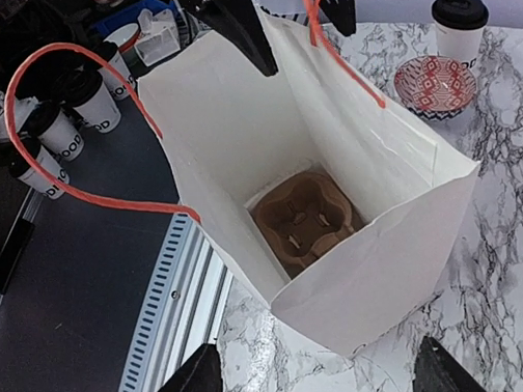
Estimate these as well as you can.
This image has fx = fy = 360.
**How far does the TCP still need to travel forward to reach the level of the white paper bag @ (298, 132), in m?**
0.305 metres

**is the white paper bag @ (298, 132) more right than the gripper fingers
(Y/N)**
N

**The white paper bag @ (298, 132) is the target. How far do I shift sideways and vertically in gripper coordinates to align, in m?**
left 0.017 metres, then down 0.032 metres

